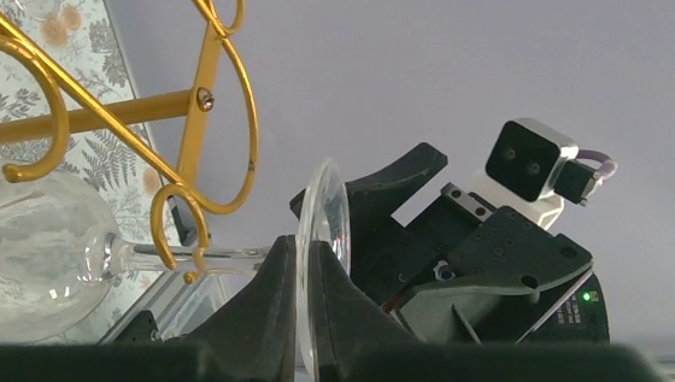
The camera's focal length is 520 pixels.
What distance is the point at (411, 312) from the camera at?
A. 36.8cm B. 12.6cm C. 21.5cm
C
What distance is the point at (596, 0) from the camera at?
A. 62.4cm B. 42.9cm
A
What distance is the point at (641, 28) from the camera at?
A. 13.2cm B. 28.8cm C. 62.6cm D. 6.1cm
C
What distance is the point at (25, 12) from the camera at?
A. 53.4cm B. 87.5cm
A
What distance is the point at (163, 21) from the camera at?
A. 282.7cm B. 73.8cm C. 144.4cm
B
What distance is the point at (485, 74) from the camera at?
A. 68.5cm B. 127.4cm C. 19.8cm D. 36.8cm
A
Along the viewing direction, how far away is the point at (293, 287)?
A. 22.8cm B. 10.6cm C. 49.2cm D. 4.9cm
B
